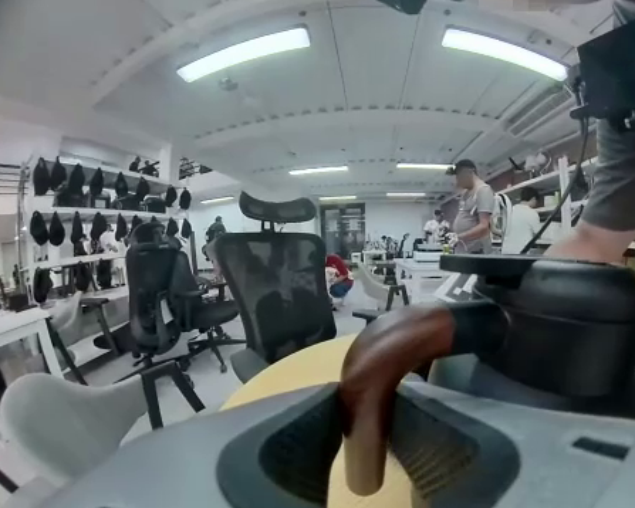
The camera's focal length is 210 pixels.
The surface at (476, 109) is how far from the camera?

2.238m

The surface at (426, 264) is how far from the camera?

1.442m

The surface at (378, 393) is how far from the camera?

0.083m

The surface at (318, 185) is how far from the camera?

5.466m

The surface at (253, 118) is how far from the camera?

3.019m

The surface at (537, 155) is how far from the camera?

1.838m

